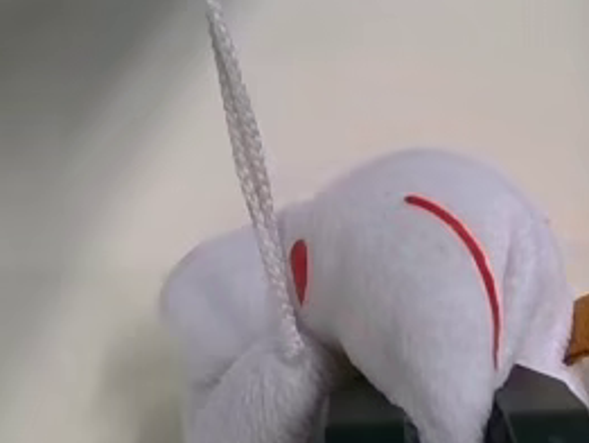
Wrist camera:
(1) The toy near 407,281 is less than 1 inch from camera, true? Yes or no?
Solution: no
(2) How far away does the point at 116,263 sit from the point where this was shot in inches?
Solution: 6.2 inches
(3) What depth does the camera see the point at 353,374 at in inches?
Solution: 3.5 inches
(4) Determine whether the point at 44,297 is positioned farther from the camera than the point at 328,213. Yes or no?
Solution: yes
